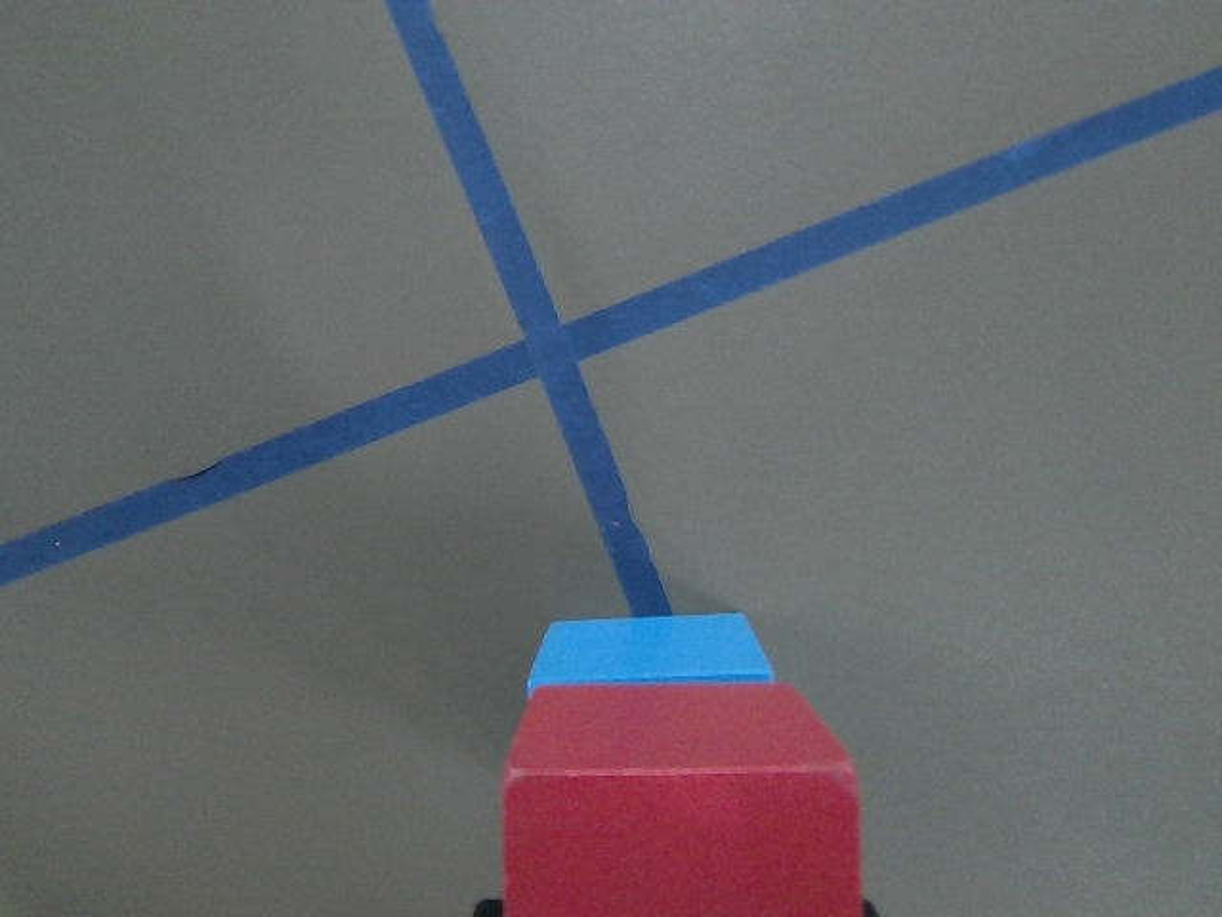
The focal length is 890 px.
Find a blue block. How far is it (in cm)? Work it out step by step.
Location: (579, 660)
Edges: (537, 658), (760, 646)
Size in the image = sqrt((760 - 537)^2 + (658 - 646)^2) = 223 px
Actual size: about 4.8 cm
Distance from the camera = focal length * actual size / size in the image = 890 * 4.8 / 223 = 19.2 cm
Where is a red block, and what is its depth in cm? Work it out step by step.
Location: (663, 801)
Edges: (505, 800), (858, 800)
Size in the image = 858 - 505 = 353 px
Actual size: about 5.0 cm
Distance from the camera = focal length * actual size / size in the image = 890 * 5.0 / 353 = 12.6 cm
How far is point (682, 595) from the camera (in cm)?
22.6
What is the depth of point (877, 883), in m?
0.230
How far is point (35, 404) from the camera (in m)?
0.226
